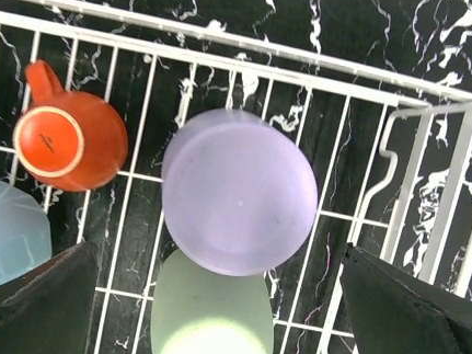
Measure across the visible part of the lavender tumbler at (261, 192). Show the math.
True size ≈ 5.9 cm
Edges: (162, 192), (317, 192)
Size in the image = 317 - 162 = 155 px
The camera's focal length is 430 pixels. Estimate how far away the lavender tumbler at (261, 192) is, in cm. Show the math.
Depth = focal length · true size / size in the image = 430 · 5.9 / 155 = 16.4 cm
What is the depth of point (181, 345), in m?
0.195
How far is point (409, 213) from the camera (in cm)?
34.7
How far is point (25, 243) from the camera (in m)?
0.252
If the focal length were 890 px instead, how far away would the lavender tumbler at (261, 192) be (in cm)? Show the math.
Depth = focal length · true size / size in the image = 890 · 5.9 / 155 = 33.9 cm
